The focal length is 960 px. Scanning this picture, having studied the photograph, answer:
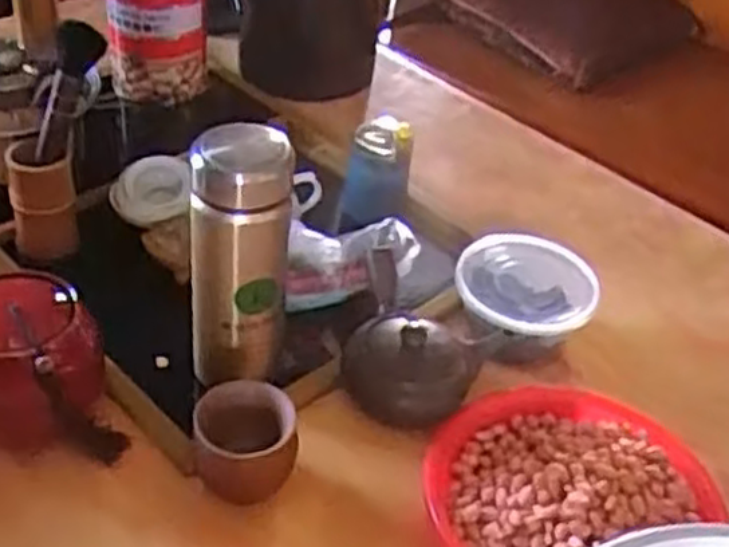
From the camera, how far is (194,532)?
61.3 cm

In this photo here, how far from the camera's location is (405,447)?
2.218 ft

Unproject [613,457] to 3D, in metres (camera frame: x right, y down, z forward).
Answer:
(0.167, 0.124, 0.649)

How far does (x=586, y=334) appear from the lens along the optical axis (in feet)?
2.57

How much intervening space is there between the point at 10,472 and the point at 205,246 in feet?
0.66

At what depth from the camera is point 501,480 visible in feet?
2.12

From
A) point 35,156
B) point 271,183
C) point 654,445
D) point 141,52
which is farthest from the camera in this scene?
point 141,52

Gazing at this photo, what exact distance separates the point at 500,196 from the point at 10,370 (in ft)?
1.57

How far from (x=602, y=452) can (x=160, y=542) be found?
0.980ft

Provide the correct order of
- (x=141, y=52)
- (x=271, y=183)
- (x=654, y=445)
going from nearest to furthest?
(x=271, y=183)
(x=654, y=445)
(x=141, y=52)

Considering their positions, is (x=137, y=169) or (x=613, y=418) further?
(x=137, y=169)

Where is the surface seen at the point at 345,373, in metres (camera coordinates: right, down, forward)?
(-0.014, 0.072, 0.685)

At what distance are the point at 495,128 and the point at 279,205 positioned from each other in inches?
15.82

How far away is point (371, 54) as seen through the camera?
1045 mm

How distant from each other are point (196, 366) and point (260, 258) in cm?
10.8

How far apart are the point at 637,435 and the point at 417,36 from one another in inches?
34.23

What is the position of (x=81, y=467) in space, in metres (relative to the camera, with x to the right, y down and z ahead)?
(-0.191, 0.131, 0.638)

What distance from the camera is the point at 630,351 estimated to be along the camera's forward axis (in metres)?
0.78

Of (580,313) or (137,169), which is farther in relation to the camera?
(137,169)

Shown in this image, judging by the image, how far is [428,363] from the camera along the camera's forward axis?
2.197 ft

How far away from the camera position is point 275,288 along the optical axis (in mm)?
644

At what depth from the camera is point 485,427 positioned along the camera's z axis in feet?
2.26
